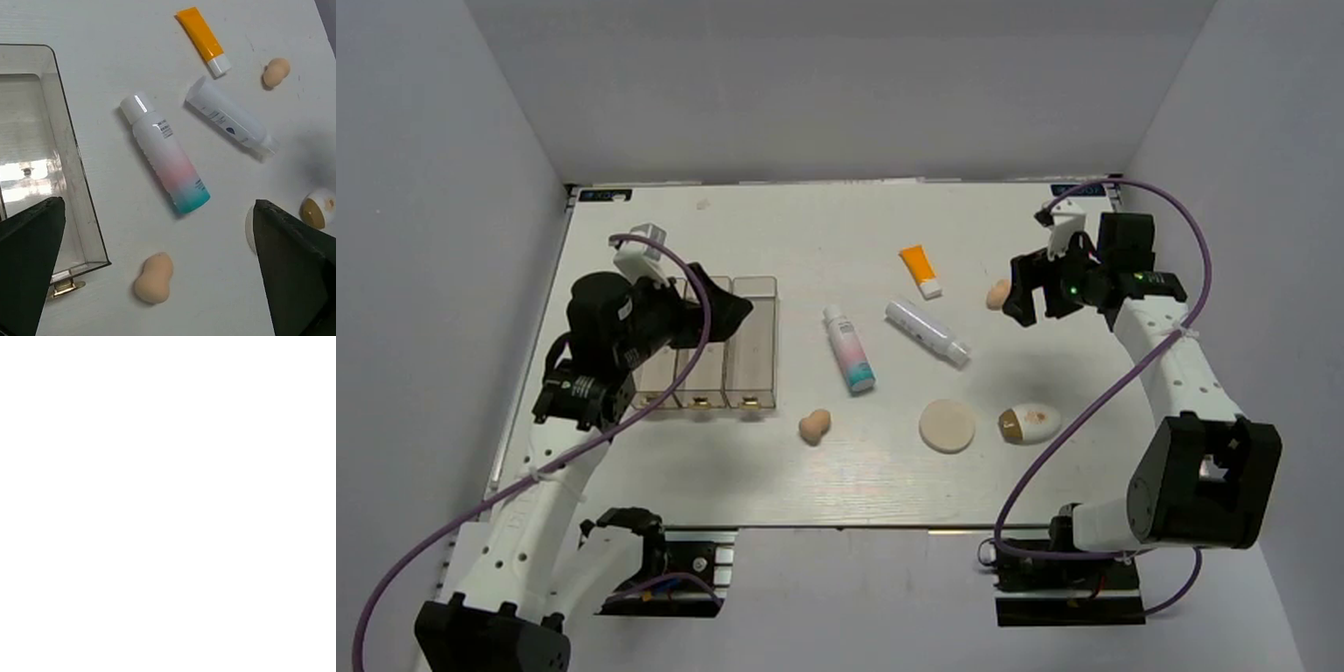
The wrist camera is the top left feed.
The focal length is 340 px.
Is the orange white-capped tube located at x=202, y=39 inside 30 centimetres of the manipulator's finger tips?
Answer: no
